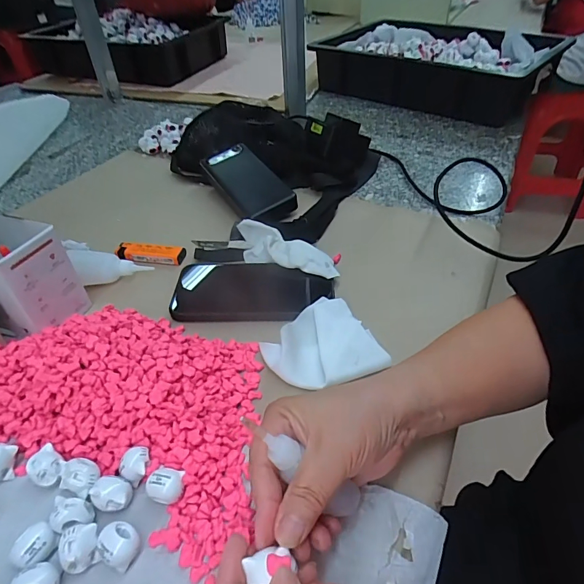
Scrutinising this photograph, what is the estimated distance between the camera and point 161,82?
1030mm

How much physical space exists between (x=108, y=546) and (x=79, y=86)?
3.678ft

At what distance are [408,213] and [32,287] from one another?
428mm

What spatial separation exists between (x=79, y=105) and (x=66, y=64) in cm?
34.8

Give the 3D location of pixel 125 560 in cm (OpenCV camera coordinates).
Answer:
(-10.0, 16.2, 24.7)

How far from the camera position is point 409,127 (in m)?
0.769

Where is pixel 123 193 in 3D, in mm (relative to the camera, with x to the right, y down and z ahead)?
(-271, -158, 657)

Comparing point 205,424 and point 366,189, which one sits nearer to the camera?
point 205,424

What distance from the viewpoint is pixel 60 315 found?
1.293 feet

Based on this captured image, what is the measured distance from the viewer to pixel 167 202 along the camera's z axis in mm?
644

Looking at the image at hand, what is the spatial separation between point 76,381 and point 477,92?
0.802 metres

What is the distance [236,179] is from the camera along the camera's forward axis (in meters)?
0.570

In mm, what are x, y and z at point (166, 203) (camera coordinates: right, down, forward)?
(-197, -140, 644)

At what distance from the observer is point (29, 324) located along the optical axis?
0.371 meters

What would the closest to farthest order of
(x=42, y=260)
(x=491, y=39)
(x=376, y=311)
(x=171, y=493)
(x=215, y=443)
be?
(x=171, y=493) → (x=215, y=443) → (x=42, y=260) → (x=376, y=311) → (x=491, y=39)

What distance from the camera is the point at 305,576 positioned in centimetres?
20.8

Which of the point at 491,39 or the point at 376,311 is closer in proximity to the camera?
the point at 376,311

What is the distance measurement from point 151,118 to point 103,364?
2.274ft

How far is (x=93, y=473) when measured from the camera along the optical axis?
27.7 centimetres

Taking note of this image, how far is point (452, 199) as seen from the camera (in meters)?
0.555

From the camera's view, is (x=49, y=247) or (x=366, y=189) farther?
(x=366, y=189)

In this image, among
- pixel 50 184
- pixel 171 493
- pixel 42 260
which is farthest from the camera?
pixel 50 184

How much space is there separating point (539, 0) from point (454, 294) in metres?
1.688
